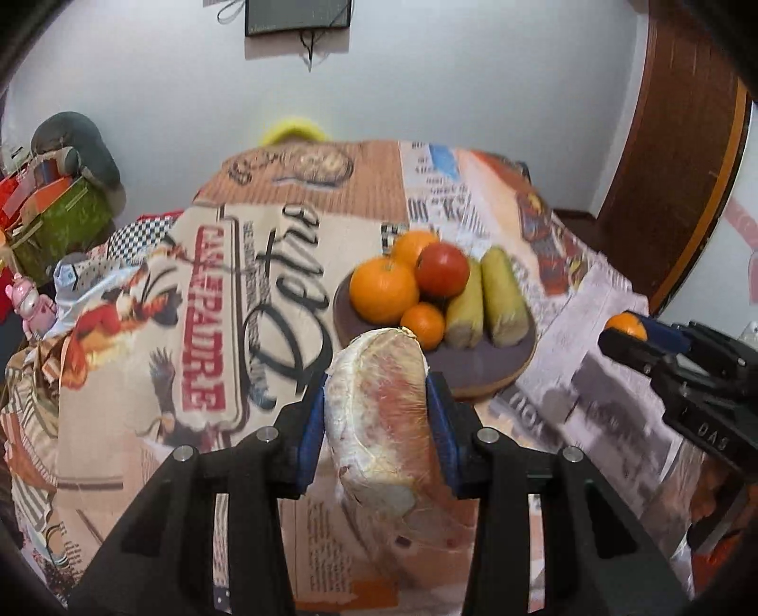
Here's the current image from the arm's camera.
the red tomato located at (442,269) is the destination; in depth from the camera, the plastic-wrapped pomelo wedge goes farther
Looking at the image, the red tomato located at (442,269) is positioned relative to the plastic-wrapped pomelo wedge in this vertical direction: up.
Relative to the red tomato located at (442,269), the dark round plate located at (479,370) is, in the camera's directions, 0.031 metres to the right, 0.081 metres down and 0.005 metres back.
